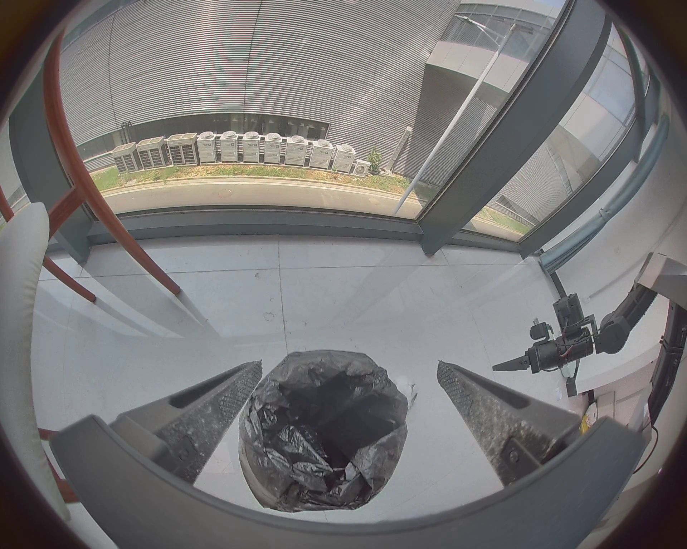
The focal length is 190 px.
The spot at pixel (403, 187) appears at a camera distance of 691 millimetres.
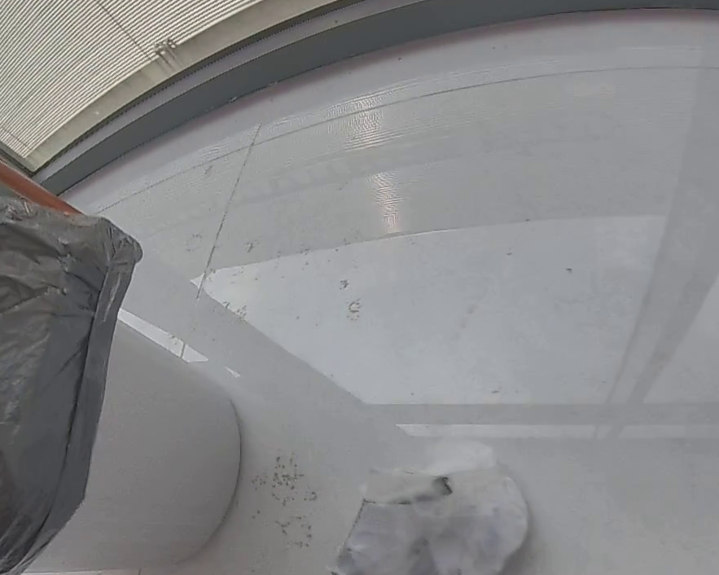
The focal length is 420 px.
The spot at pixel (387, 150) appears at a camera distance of 433 millimetres.
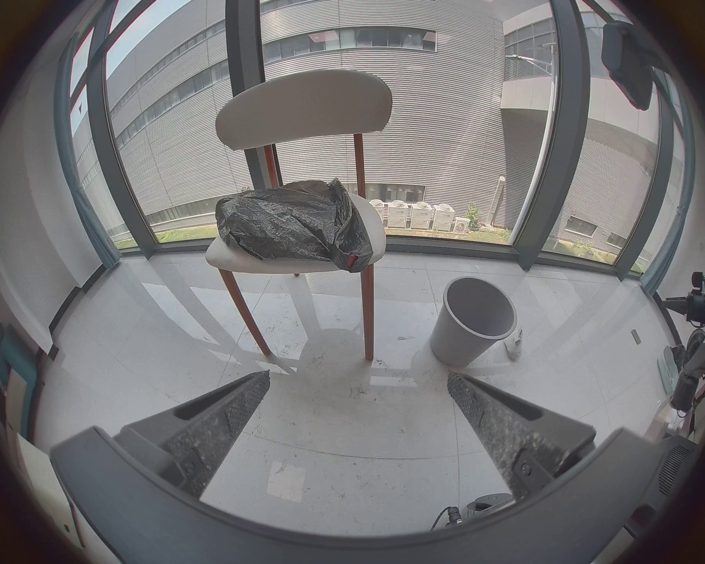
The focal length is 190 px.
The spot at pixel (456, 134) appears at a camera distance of 656 millimetres.
